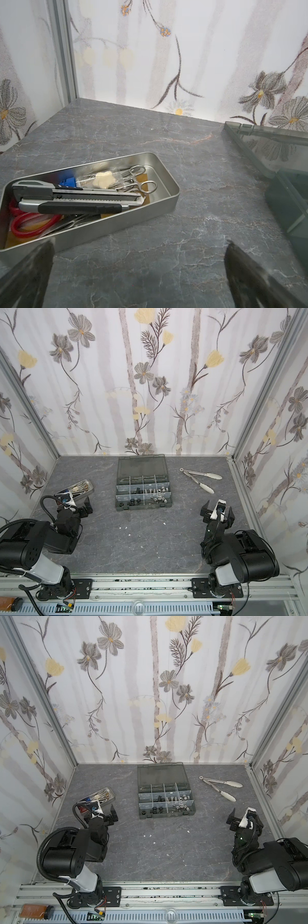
Where along the depth axis is the metal tray at (166, 205), counting from the camera, in inches? Just the number. Answer: 8.3
Is the robot's tool lined up with the utility knife at (78, 195), allowing 2in of error? (yes/no) Answer: no
Gripper pointing at the metal tray at (166, 205) with under 2in of offset from its axis? (yes/no) Answer: no
